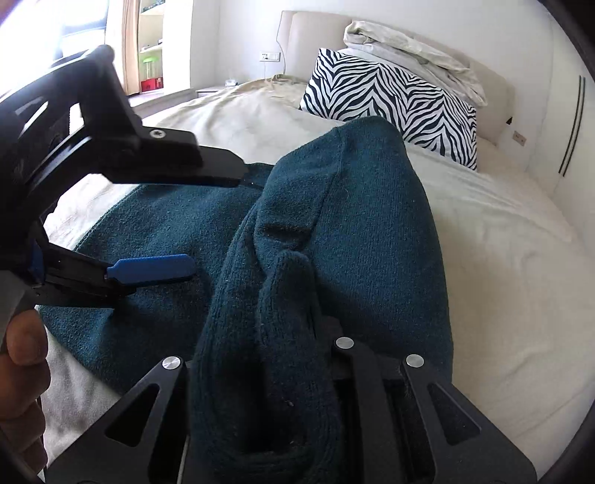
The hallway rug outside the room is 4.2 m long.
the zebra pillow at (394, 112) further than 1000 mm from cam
No.
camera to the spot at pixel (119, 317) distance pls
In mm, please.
113 mm.
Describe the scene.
A bright bedroom is seen from above a bed with pale bedding, a patterned pillow and a padded headboard. Black gripper parts and a hand are in the foreground, along with a piece of thick fabric. There is a window at the upper left and a white wardrobe on the right.
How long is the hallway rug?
The hallway rug is 4.2 m long.
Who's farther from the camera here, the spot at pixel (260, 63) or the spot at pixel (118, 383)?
The spot at pixel (260, 63).
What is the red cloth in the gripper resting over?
The cloth is dark teal, not red; it's over the bed.
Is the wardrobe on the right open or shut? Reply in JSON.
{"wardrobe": "shut"}
